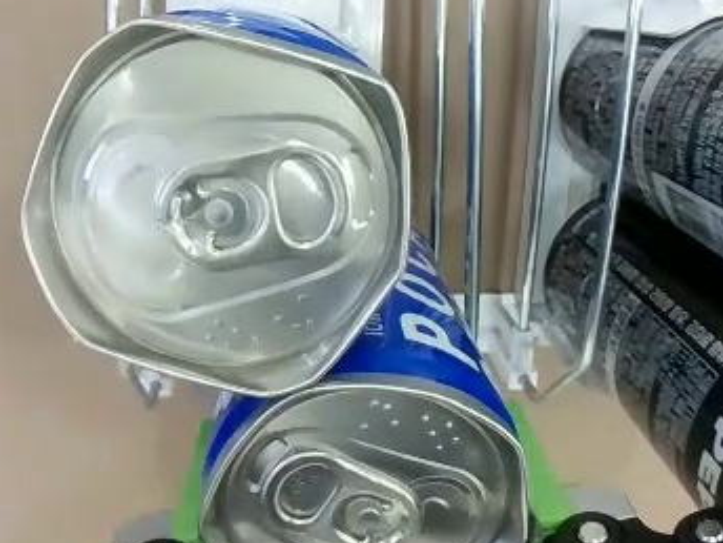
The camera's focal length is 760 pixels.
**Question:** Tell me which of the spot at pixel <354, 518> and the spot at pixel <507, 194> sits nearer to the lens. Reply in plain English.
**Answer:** The spot at pixel <354, 518> is nearer.

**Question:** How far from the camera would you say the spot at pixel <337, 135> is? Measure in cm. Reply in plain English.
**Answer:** That's 10.7 centimetres.

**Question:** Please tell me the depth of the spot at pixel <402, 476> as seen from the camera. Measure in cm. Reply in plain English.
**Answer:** Depth: 11.8 centimetres.

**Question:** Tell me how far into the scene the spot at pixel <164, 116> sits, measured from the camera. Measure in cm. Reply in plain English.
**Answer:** It's about 10.4 centimetres away.

